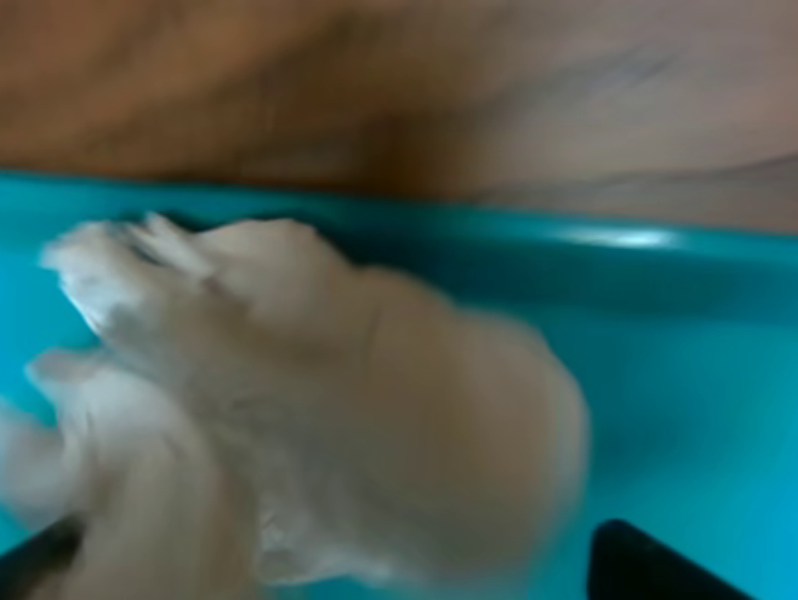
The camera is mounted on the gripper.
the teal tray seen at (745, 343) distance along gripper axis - 0.018 meters
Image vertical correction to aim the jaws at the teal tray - Up
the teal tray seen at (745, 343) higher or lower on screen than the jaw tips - Higher
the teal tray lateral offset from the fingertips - Right 0.067 meters
